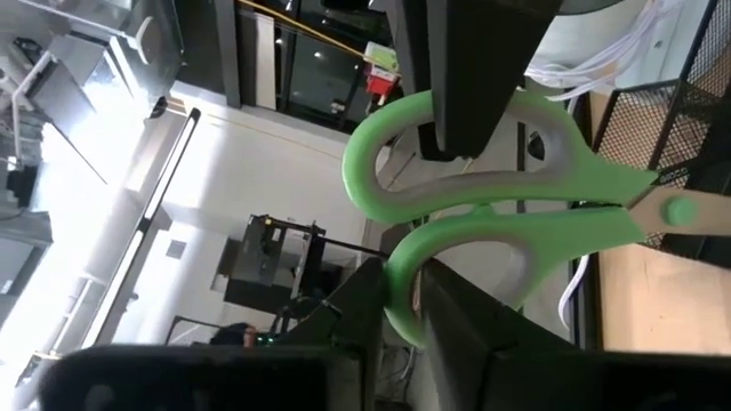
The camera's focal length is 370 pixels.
Getting the TCP in line with the green-handled scissors takes five centimetres to the right and three centimetres up.
Relative to the gripper, the black organizer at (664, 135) is on the right.
The black organizer appears at a camera distance of twenty-six centimetres.
Along the camera's viewing axis, the green-handled scissors are eleven centimetres out.
